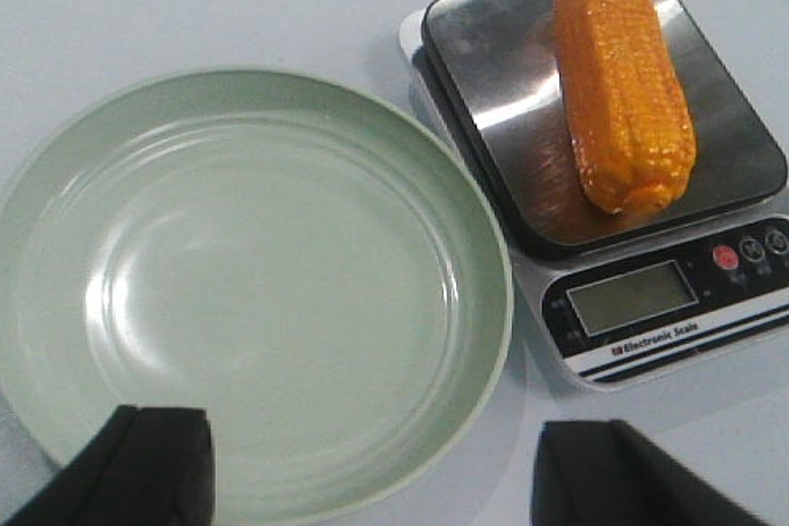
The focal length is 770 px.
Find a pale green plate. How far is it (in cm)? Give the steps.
Pixel: (249, 290)
Endpoints: (8, 196), (488, 390)
Apparent size = sqrt((488 - 8)^2 + (390 - 196)^2) = 518 px
Actual size ≈ 19.5 cm
Distance from the camera = focal length * actual size / apparent size = 770 * 19.5 / 518 = 29.0 cm
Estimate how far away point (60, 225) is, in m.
0.309
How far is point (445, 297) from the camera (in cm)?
32.4
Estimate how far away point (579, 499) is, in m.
0.094
